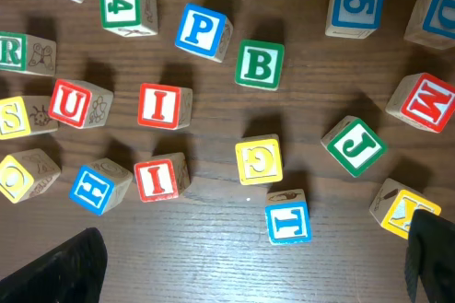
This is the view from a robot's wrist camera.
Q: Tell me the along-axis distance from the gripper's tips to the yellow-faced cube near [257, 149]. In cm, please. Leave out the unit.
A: 11.4
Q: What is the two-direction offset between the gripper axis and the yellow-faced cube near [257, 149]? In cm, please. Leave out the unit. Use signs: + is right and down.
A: 0.6, 2.4
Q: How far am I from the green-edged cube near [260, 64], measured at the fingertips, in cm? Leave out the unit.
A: 13.5
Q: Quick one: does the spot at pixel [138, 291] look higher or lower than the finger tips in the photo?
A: Lower.
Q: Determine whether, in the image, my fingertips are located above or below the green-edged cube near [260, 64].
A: Below.
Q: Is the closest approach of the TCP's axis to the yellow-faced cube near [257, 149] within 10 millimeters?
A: No.
